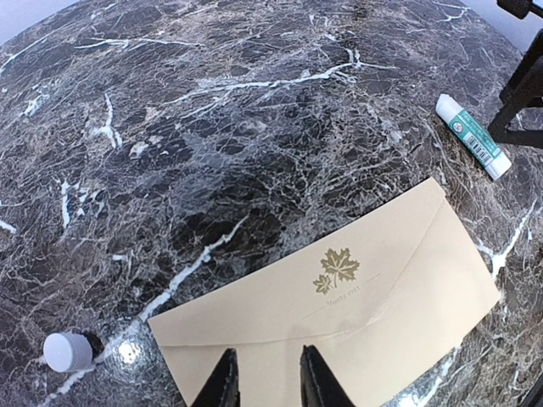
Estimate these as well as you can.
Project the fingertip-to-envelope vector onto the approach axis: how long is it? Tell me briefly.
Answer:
The envelope: 0.065 meters.
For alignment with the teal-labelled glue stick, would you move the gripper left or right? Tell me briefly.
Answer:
Should be right.
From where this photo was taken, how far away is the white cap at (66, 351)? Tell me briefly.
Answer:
Roughly 0.122 meters from the viewpoint.
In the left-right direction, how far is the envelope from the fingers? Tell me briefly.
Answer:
That's 0.074 meters to the right.
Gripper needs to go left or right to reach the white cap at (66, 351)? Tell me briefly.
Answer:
The white cap at (66, 351)? left.
